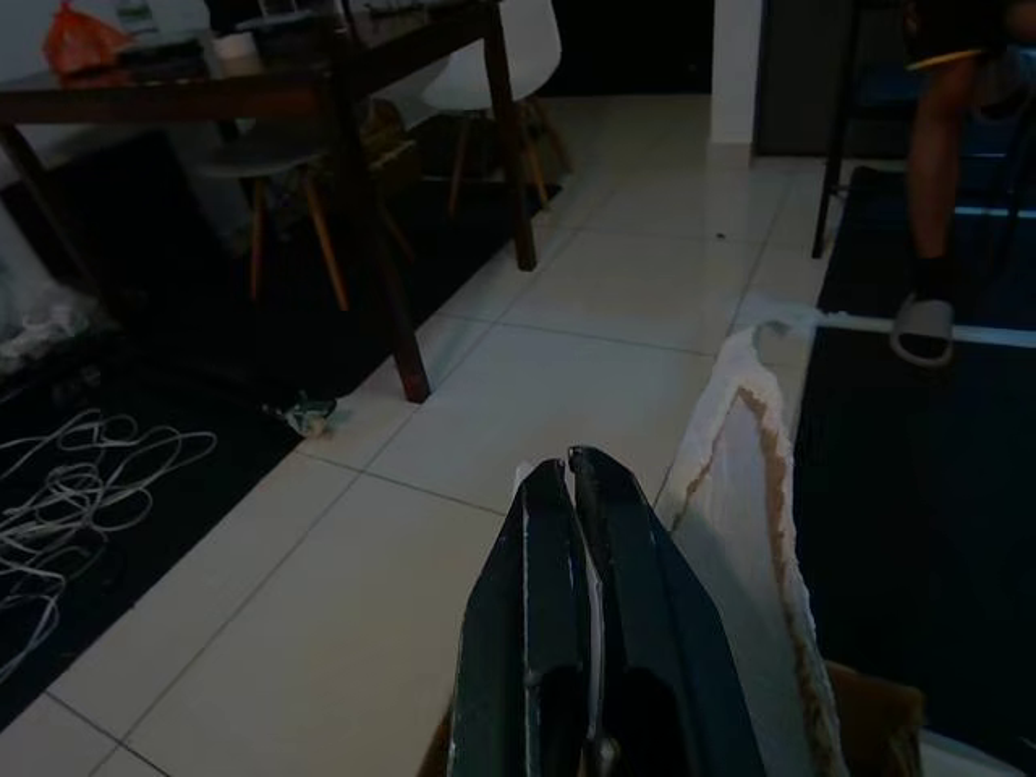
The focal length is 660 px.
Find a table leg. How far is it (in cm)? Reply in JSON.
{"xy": [353, 185], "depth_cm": 109.3}
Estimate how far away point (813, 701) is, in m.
0.086
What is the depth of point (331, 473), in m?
1.243
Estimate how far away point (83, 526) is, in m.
1.212
